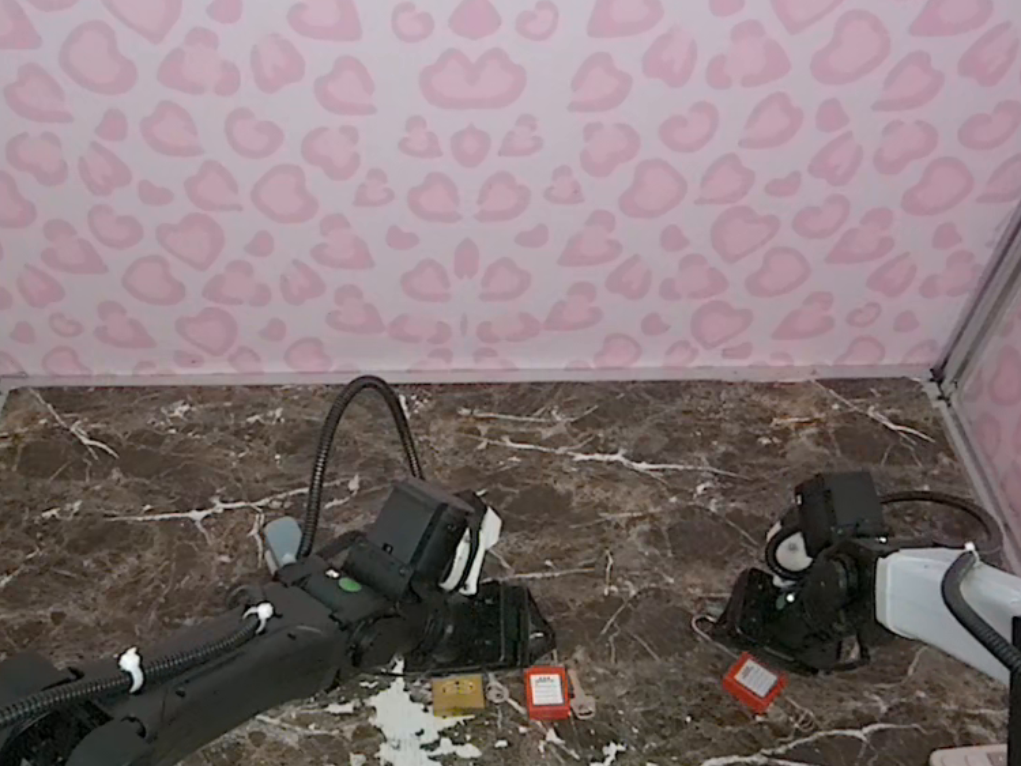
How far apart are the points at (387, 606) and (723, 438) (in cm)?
64.6
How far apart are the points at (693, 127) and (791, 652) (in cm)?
52.2
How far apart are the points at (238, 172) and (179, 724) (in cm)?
69.5
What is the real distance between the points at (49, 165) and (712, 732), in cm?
85.9
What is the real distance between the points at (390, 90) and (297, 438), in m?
0.399
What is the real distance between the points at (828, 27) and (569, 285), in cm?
36.5
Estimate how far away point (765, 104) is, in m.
1.002
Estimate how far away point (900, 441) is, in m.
1.171
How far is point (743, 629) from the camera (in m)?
0.886
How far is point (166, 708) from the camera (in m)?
0.512
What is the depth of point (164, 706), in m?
0.510
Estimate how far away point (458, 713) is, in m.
0.949
